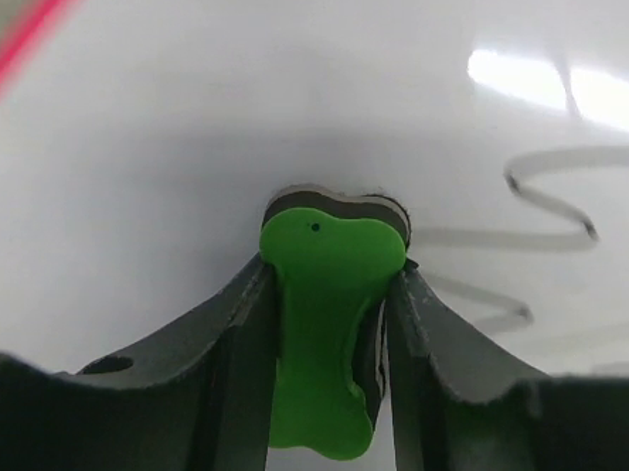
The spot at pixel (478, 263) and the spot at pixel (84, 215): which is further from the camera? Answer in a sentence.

Checking the spot at pixel (478, 263) against the spot at pixel (84, 215), the farther from the camera turns out to be the spot at pixel (84, 215).

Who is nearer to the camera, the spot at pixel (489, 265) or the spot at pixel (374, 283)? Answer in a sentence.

Looking at the spot at pixel (489, 265) and the spot at pixel (374, 283), the camera sits closer to the spot at pixel (374, 283).

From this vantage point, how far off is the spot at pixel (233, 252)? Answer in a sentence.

Seen from the camera, the spot at pixel (233, 252) lies at a depth of 17 centimetres.

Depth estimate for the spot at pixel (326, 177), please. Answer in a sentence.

The spot at pixel (326, 177) has a depth from the camera of 16 centimetres.

